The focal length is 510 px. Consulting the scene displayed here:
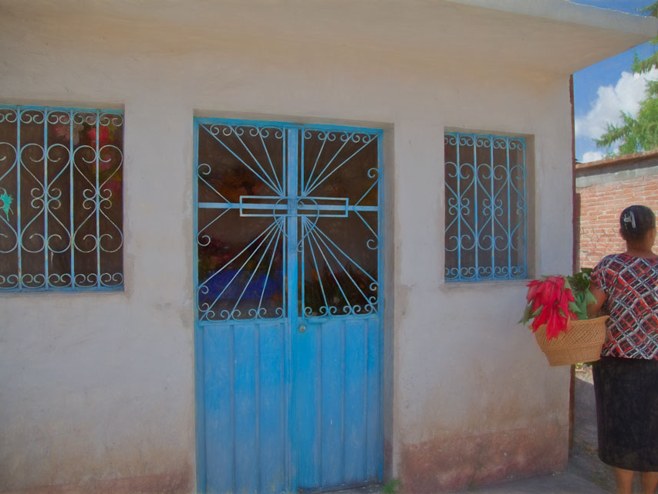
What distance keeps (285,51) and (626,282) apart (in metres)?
2.47

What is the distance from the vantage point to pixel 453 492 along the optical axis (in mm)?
3467

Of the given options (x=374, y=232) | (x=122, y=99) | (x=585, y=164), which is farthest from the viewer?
(x=585, y=164)

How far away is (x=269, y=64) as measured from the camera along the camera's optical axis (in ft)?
10.3

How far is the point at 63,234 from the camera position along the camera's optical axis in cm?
299

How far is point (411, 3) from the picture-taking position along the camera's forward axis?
273 cm

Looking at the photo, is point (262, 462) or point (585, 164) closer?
point (262, 462)

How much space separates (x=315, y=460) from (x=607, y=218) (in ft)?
20.3

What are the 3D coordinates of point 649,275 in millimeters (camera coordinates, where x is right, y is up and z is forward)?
(1827, -164, 2862)

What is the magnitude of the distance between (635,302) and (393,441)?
171cm

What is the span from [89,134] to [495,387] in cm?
313

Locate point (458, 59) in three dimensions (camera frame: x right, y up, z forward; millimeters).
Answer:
(886, 1279, 3445)

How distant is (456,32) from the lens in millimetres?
3071

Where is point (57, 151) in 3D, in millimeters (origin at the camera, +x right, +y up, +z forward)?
(-1605, 564, 2998)

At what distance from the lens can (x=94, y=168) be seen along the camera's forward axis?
3.00 m

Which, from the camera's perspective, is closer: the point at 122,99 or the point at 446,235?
the point at 122,99

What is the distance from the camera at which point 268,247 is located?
10.7ft

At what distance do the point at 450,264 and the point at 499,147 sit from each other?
0.94m

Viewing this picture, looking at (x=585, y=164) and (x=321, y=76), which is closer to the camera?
(x=321, y=76)

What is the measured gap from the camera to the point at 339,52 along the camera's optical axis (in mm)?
3267

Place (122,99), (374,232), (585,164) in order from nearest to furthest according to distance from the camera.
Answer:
(122,99)
(374,232)
(585,164)

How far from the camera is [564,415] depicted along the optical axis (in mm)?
3763

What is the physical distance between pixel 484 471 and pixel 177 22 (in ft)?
11.5
